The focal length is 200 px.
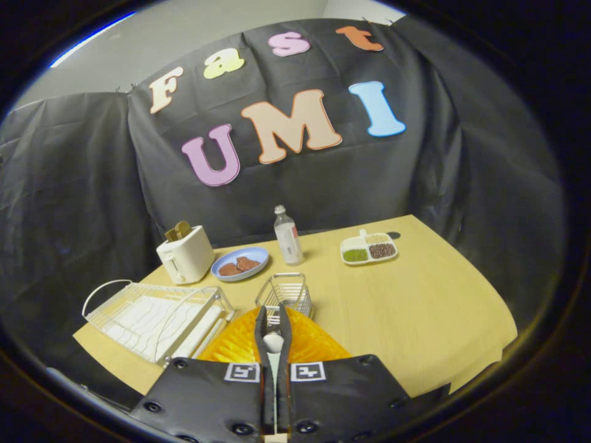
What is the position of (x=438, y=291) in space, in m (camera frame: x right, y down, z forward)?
(0.305, 0.160, 0.319)

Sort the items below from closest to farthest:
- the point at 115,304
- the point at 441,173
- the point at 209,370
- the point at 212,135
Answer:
1. the point at 209,370
2. the point at 115,304
3. the point at 441,173
4. the point at 212,135

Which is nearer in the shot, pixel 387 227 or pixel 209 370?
pixel 209 370

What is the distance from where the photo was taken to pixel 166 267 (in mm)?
564

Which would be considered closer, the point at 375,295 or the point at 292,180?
the point at 375,295

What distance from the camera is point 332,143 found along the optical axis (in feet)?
2.479

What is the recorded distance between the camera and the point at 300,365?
61mm

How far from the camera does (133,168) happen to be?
96.5 centimetres

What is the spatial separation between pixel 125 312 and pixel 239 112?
1.053 m

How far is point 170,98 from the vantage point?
790 millimetres

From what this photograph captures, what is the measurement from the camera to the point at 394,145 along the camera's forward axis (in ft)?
2.300

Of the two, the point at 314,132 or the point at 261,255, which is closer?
the point at 261,255

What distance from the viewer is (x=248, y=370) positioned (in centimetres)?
5.4

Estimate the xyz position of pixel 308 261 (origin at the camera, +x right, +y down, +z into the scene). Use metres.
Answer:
(0.041, 0.137, 0.589)

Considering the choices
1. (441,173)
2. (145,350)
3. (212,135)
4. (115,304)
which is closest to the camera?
(145,350)

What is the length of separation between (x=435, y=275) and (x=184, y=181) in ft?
3.715

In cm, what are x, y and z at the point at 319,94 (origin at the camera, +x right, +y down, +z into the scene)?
(11.9, -62.4, 69.6)

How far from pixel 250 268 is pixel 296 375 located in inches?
22.19

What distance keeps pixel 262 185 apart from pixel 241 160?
16.8cm

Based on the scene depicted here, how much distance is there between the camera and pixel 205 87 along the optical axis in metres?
0.749

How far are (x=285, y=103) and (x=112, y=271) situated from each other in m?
1.349

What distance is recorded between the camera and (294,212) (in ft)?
2.873

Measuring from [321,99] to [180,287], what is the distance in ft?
3.357
